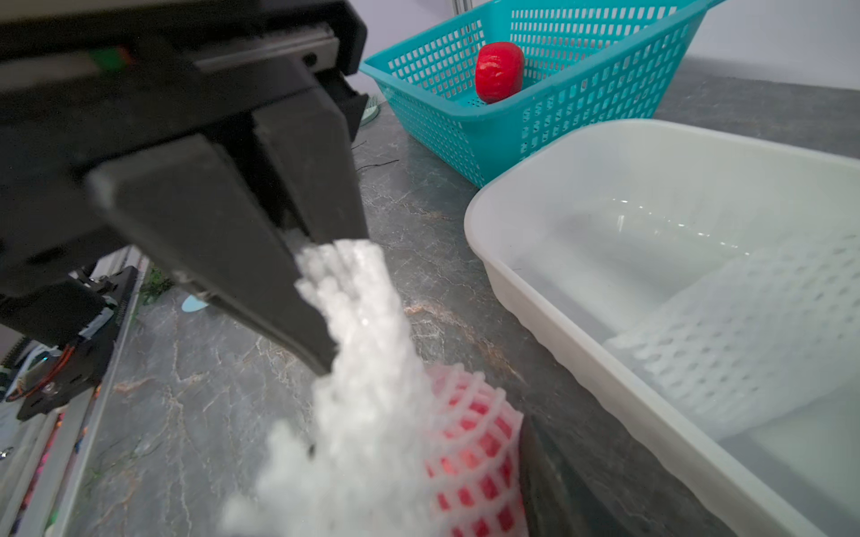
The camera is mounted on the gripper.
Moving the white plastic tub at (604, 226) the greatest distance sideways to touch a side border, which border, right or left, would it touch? Left
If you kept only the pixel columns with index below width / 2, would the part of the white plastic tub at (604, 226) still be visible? No
